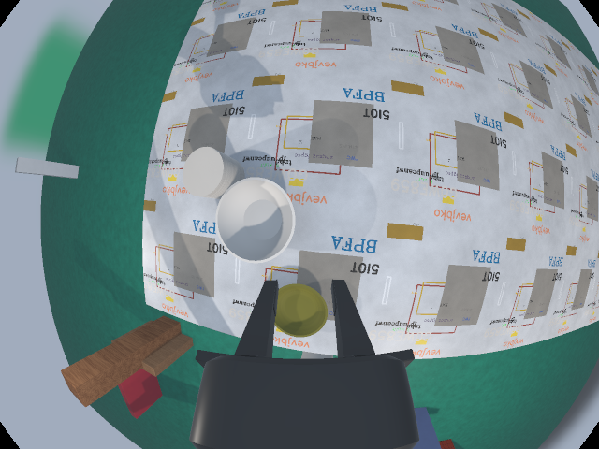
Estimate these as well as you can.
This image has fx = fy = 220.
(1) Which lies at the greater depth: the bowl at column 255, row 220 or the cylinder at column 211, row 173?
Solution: The bowl is the farther one.
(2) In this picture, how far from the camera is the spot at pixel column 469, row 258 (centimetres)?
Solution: It's about 24.7 centimetres away.
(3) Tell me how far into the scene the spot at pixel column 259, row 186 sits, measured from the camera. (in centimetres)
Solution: It's about 27.2 centimetres away.
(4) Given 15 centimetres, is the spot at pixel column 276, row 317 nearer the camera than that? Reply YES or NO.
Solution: NO
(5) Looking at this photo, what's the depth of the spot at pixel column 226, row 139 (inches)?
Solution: The camera is 11.8 inches from the spot at pixel column 226, row 139.
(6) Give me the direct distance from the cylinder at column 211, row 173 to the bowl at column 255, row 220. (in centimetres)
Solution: I get 8.6 centimetres.
